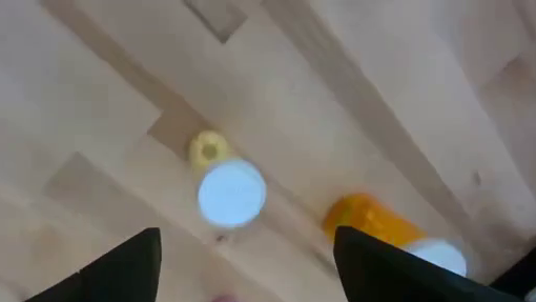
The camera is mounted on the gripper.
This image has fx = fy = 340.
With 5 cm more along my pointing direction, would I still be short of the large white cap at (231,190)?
nope
